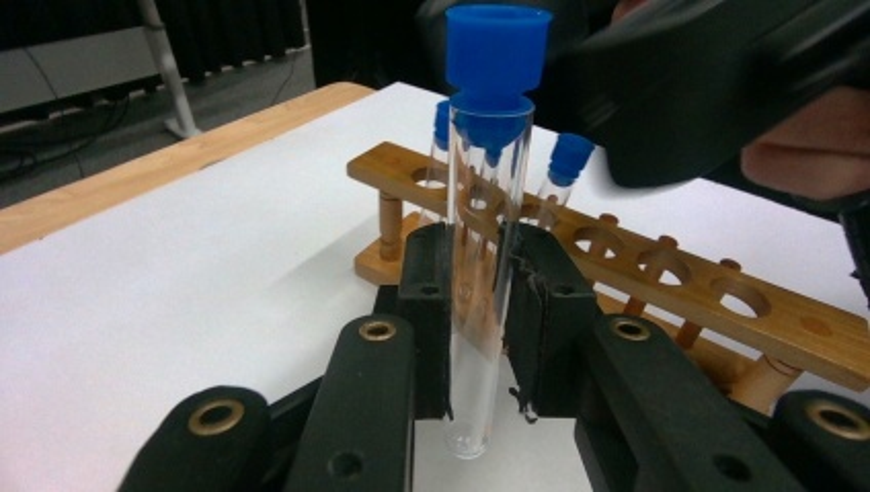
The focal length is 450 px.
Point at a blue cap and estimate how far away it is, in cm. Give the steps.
Location: (571, 150)
Endpoints: (553, 152), (584, 167)
Apparent span = √((584 - 553)² + (167 - 152)²) = 34 px
Actual span ≈ 1.5 cm
Distance from the camera = focal length × actual span / apparent span = 450 × 1.5 / 34 = 19.9 cm
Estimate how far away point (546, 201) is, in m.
0.214
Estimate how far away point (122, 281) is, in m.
0.284
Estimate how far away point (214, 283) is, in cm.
28.8
